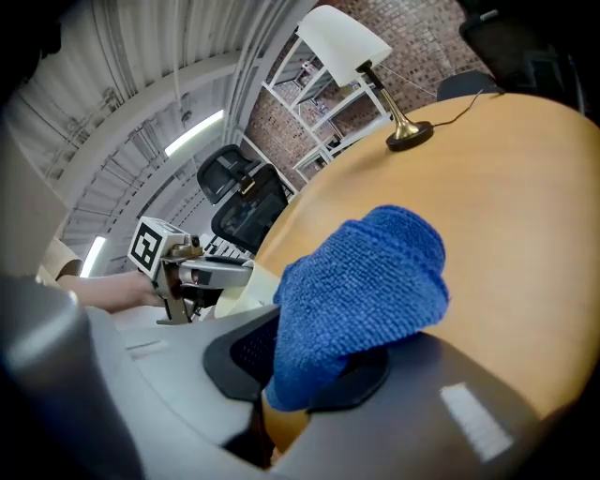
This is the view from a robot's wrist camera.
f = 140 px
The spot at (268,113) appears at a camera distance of 230.9 cm.
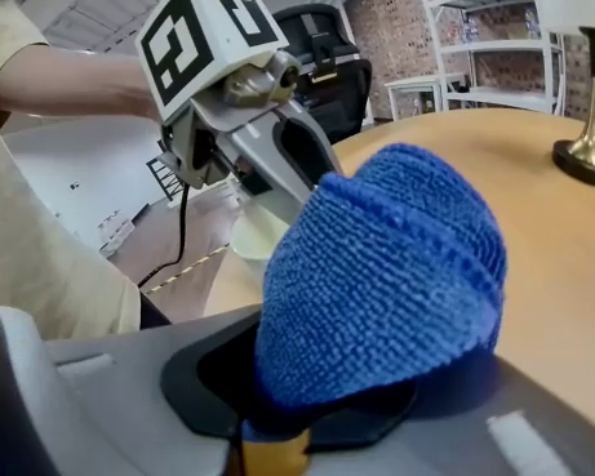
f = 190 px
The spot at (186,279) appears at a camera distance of 163.1 cm.
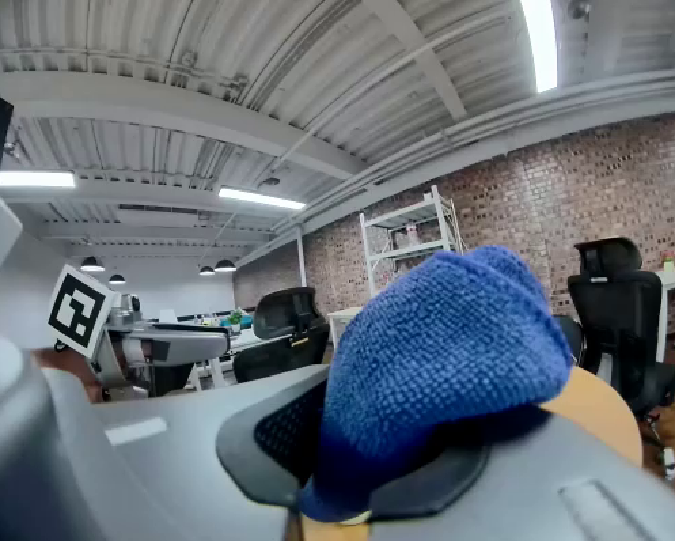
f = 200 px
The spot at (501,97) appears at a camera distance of 133.6 cm.
